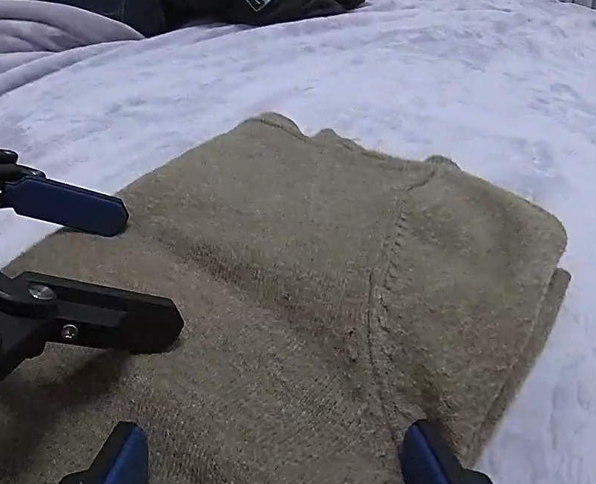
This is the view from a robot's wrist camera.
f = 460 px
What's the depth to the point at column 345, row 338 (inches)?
Depth: 5.7 in.
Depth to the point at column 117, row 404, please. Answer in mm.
I'd say 131 mm.
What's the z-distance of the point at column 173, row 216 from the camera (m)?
Around 0.209 m.
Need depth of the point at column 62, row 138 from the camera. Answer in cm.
Its depth is about 39.0 cm.
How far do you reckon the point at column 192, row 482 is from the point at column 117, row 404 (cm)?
The distance is about 3.7 cm.
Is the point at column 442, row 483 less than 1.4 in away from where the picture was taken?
no
